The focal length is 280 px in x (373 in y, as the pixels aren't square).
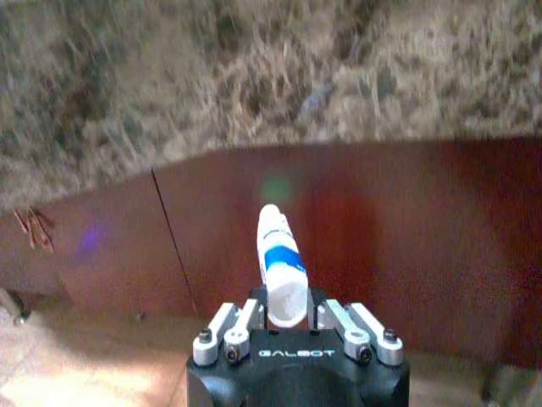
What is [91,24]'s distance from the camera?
32.3 cm

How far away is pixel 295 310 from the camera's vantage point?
0.668 feet
